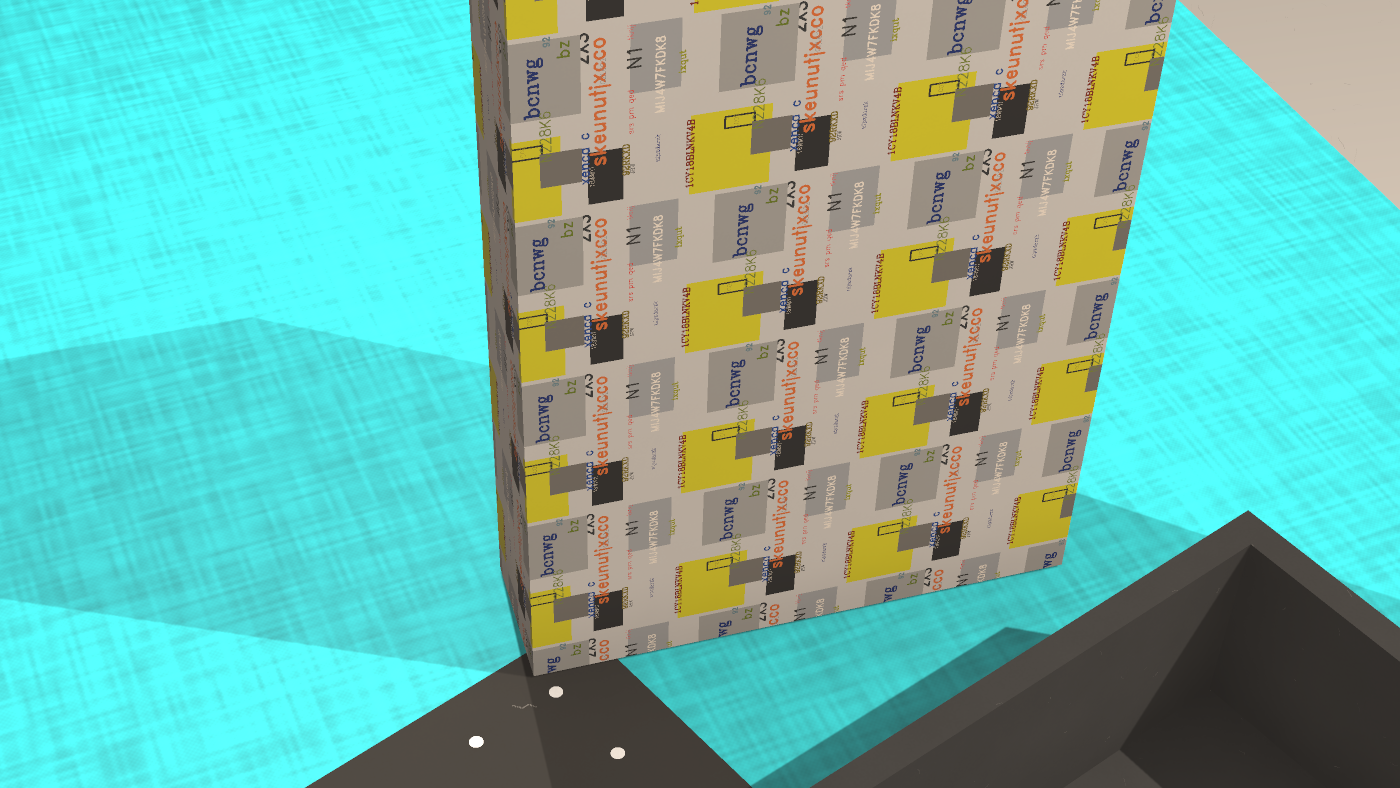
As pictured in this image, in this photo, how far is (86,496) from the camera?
31.81 inches

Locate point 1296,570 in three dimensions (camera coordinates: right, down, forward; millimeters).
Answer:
(187, 55, 693)

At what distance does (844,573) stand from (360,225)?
0.938 feet

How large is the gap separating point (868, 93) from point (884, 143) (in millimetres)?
20

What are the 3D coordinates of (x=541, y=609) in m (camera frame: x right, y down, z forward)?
(-0.052, 0.071, 0.728)

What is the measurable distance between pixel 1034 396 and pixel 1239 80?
354 mm

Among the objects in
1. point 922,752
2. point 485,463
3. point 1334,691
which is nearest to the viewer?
point 922,752

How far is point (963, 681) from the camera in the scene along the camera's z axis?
755 millimetres

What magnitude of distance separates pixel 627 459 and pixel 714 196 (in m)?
0.103

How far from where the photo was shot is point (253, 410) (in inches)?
33.19

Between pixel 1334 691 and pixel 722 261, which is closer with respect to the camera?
pixel 722 261

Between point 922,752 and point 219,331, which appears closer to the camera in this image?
point 922,752

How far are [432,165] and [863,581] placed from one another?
12.00 inches

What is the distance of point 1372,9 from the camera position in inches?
85.98

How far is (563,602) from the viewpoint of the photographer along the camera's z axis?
28.69 inches

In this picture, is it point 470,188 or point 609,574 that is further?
point 470,188

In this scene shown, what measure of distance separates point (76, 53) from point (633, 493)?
1.469 feet

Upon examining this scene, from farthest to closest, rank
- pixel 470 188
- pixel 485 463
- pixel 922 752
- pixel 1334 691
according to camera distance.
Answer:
pixel 470 188
pixel 485 463
pixel 1334 691
pixel 922 752

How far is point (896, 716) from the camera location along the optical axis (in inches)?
29.25

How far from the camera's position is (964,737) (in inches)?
25.51

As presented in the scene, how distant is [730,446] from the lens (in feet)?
2.302

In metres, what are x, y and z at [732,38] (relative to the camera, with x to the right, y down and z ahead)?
(0.009, -0.096, 0.594)

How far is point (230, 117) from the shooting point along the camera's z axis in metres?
0.979
